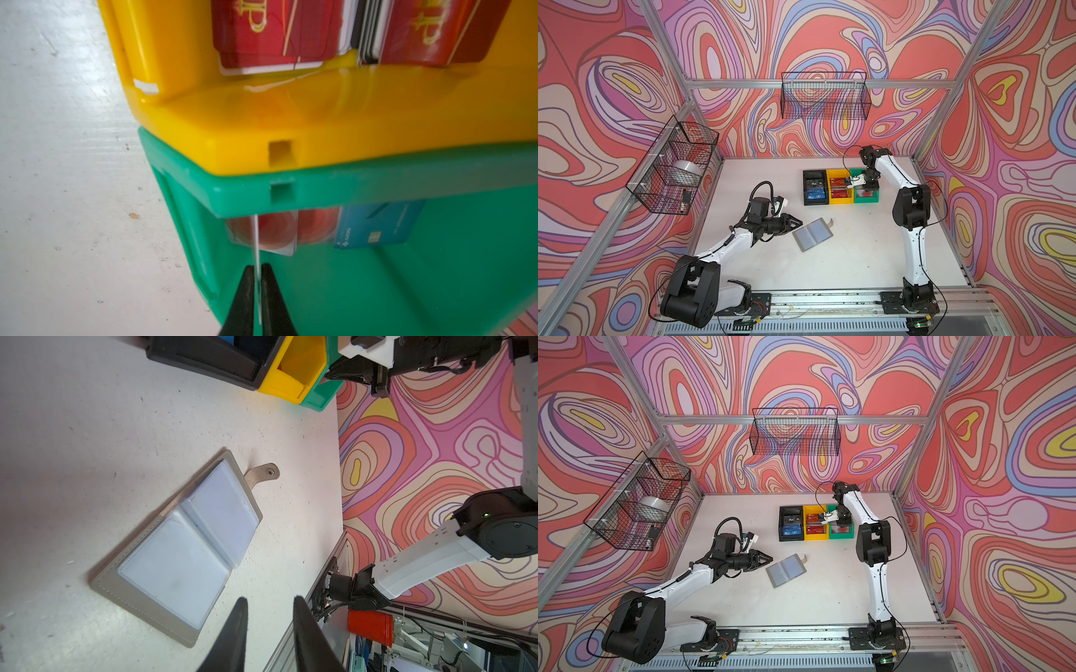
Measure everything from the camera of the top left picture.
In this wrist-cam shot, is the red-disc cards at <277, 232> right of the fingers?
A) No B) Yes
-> B
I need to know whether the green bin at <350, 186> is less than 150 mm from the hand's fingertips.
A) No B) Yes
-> B
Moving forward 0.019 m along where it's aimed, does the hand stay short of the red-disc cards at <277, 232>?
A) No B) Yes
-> B
